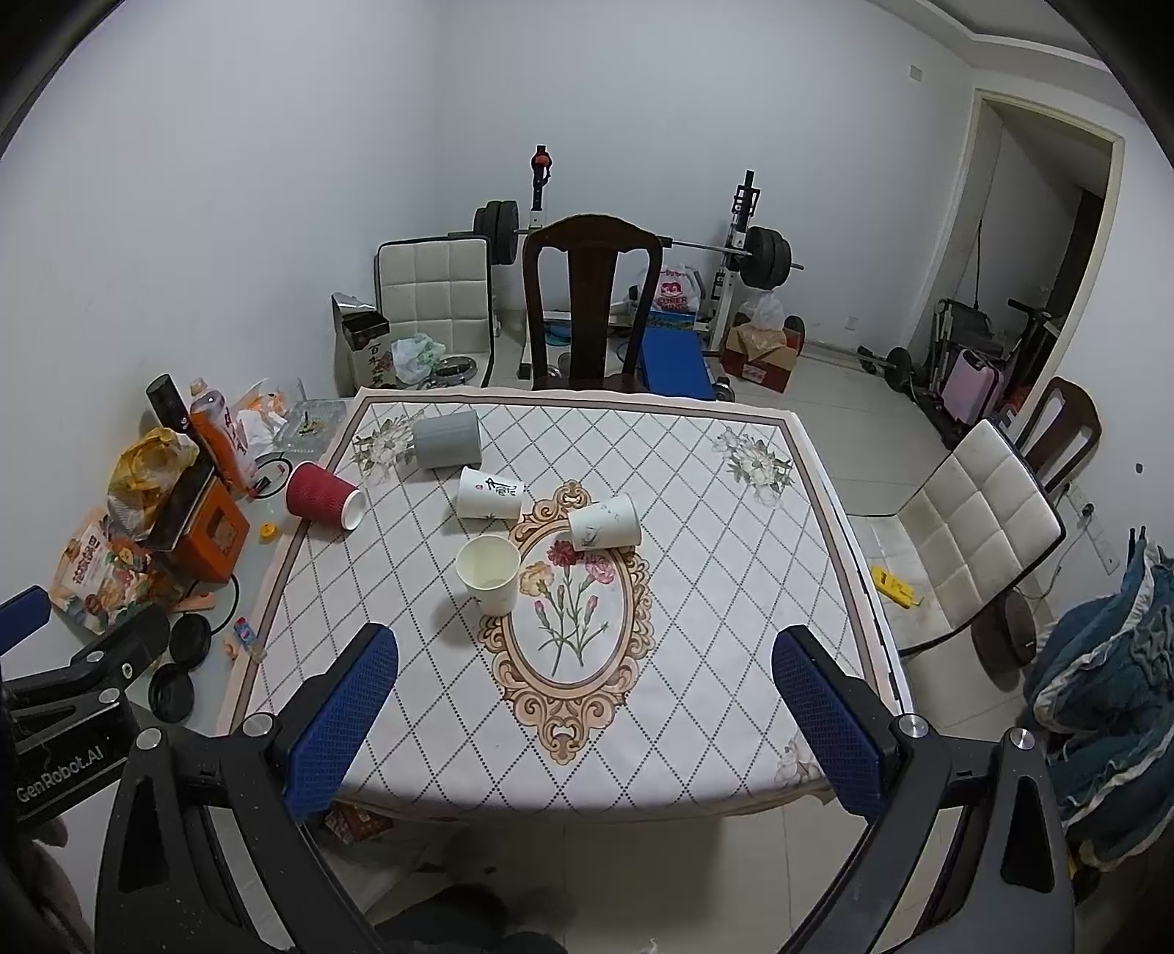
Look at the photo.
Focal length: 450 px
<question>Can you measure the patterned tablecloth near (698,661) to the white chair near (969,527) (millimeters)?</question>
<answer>approx. 918mm</answer>
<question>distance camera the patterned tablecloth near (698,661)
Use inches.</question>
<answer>approx. 20.8in</answer>
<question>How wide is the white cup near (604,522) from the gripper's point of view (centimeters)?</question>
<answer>approx. 6.6cm</answer>
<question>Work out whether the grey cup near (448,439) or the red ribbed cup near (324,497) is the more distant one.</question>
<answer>the grey cup</answer>
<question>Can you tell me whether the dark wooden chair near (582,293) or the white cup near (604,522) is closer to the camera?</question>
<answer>the white cup</answer>
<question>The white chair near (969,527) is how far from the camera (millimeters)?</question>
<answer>approx. 851mm</answer>
